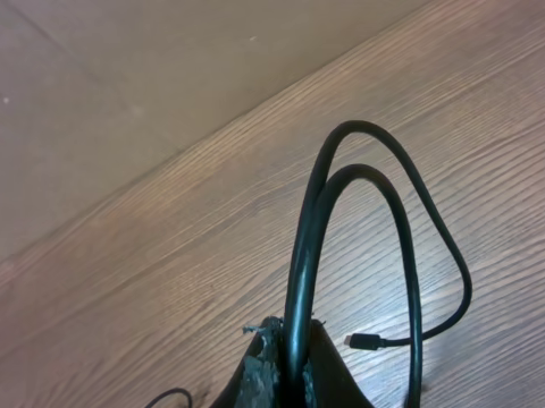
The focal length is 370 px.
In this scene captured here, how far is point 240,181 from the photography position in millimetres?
560

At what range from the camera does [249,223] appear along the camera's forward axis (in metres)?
0.53

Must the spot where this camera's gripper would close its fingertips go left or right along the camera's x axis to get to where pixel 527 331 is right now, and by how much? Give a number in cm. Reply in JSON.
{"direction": "right", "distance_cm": 25.5}

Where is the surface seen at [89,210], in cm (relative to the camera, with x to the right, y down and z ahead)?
(-31.4, 1.1, 65.7)

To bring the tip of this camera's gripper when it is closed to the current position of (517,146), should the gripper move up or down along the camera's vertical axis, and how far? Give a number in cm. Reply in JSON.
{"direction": "up", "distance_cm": 10.4}

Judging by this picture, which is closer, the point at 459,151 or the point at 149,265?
the point at 459,151

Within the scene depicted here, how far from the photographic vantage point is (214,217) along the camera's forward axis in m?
0.56

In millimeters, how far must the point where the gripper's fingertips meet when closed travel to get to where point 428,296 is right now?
361

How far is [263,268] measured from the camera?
0.49 meters

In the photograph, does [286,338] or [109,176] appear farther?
[109,176]

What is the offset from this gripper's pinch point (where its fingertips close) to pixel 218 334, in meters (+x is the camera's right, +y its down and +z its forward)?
(-0.076, 0.136, 0.391)

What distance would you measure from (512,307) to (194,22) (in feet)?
1.61

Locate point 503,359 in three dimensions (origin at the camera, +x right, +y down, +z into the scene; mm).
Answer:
(236, 160, 357)

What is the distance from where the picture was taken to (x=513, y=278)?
1.240 ft

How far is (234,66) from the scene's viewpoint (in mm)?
528

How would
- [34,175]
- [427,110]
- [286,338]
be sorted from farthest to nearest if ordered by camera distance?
1. [34,175]
2. [427,110]
3. [286,338]

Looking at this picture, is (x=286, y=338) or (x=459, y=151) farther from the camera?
(x=459, y=151)

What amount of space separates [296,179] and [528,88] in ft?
1.06

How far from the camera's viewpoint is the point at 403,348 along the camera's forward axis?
0.40 m

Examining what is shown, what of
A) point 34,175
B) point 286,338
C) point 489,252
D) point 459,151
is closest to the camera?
point 286,338

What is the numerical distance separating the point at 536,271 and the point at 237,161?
1.365 ft

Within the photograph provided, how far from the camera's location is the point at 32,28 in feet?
1.33

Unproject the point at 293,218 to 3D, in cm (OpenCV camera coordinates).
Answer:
(3.0, 1.9, 50.5)

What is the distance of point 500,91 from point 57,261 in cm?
72.6

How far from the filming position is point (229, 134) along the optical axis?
1.973 feet

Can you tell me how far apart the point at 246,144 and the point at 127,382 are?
14.79 inches

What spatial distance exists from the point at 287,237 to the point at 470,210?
9.09 inches
